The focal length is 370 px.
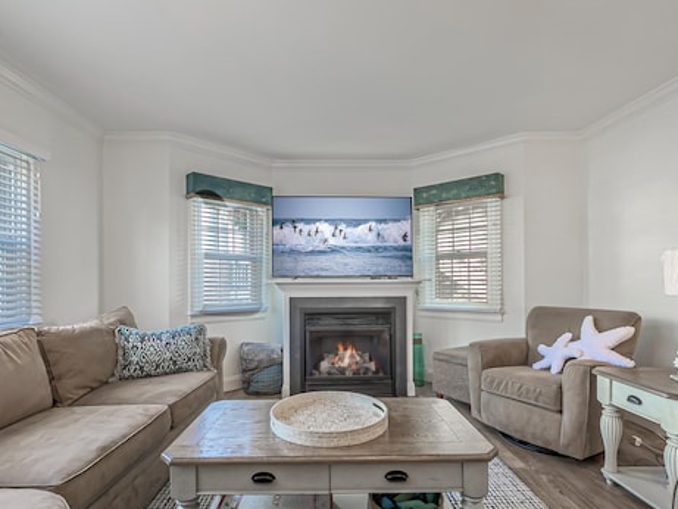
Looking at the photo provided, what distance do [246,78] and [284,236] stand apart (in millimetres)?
1720

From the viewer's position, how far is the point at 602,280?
3326 millimetres

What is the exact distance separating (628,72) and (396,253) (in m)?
2.25

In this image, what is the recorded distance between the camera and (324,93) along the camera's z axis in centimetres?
274

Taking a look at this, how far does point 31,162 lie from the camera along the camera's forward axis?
2587mm

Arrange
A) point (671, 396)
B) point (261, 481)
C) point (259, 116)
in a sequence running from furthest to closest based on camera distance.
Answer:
1. point (259, 116)
2. point (671, 396)
3. point (261, 481)

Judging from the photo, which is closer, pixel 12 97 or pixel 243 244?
pixel 12 97

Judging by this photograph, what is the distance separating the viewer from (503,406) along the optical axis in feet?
8.43

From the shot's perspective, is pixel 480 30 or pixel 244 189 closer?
pixel 480 30

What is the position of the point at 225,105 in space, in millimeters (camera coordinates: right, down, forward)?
(-873, -1133, 2899)

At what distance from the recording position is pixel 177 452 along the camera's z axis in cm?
129

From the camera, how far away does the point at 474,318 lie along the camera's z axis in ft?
12.3

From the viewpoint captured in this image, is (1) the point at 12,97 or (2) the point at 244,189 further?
(2) the point at 244,189

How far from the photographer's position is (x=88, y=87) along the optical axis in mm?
2632

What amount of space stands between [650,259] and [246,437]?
314 cm

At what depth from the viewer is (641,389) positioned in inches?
72.0

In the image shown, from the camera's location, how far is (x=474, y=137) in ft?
12.0

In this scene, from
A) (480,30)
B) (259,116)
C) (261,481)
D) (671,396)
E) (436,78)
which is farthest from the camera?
(259,116)

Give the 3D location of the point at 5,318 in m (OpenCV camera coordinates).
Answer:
(-2.15, 0.42, 2.30)

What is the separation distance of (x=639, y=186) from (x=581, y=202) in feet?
1.89

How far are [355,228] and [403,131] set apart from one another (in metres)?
1.07

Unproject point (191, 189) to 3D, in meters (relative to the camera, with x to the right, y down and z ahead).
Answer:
(-1.38, -0.60, 3.47)

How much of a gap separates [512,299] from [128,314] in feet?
11.0
